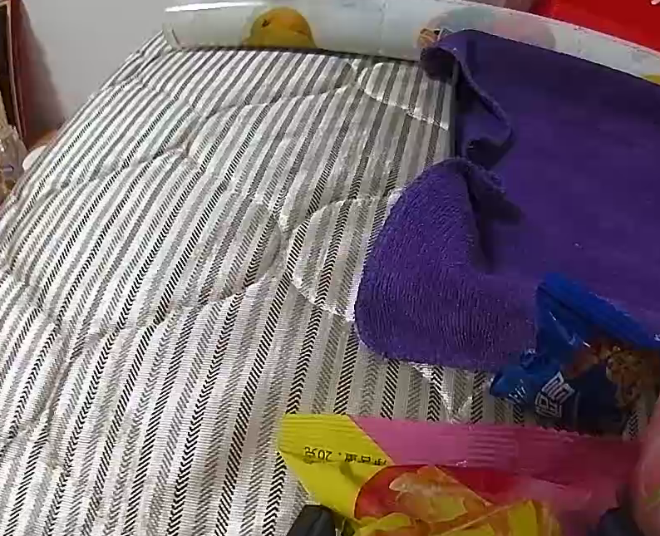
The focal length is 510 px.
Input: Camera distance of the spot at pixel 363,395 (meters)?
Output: Estimated at 0.172 m.
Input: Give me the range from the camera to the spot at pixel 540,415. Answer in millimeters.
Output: Maybe 159 mm.
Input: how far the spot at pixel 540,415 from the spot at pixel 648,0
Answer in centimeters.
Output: I'd say 32.3 cm.
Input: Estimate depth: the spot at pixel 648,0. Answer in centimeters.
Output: I'd estimate 28.7 cm.
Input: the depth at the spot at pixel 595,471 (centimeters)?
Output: The camera is 11.1 cm from the spot at pixel 595,471.
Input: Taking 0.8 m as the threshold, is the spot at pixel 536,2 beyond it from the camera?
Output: no
